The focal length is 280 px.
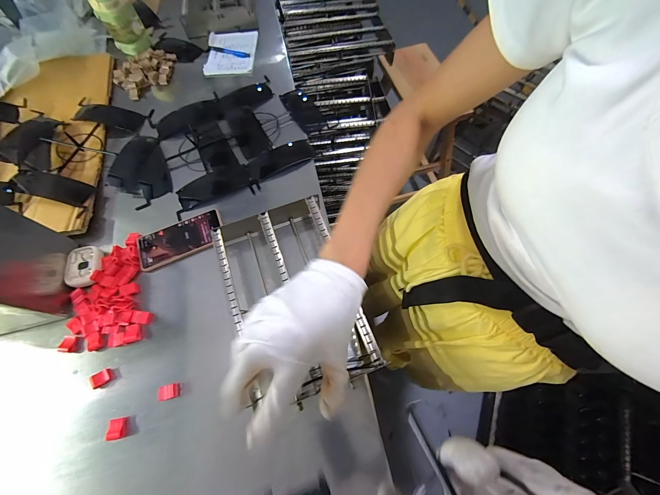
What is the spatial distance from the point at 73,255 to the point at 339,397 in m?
0.581

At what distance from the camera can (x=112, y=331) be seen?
479mm

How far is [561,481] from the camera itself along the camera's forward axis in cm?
15.0

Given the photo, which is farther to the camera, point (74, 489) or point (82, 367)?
point (82, 367)

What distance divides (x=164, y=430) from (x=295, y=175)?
0.507m

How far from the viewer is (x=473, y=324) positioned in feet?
1.156

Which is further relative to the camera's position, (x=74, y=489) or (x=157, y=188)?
(x=157, y=188)

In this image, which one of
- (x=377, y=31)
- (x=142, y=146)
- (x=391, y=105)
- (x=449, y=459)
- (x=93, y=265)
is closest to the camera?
(x=449, y=459)

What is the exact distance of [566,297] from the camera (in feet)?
0.636

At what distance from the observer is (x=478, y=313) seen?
342 millimetres

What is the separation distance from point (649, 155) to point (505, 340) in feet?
0.829

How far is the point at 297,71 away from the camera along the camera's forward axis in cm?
83.1

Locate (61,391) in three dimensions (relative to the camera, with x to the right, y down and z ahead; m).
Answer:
(-0.434, 0.234, 0.457)

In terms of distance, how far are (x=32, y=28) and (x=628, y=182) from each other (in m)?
1.232

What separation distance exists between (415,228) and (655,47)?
1.039ft

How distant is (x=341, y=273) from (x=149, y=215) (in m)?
0.503

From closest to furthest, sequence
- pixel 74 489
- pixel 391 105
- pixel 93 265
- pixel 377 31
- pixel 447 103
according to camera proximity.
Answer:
pixel 447 103 < pixel 74 489 < pixel 93 265 < pixel 377 31 < pixel 391 105

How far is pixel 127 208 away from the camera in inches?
23.20

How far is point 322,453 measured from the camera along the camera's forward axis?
0.568 m

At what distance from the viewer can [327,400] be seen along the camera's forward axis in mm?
236

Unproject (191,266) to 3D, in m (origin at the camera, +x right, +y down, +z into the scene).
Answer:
(-0.261, 0.036, 0.532)

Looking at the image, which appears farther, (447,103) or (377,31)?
(377,31)

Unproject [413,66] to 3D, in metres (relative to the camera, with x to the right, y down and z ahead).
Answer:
(0.287, -0.620, 0.968)
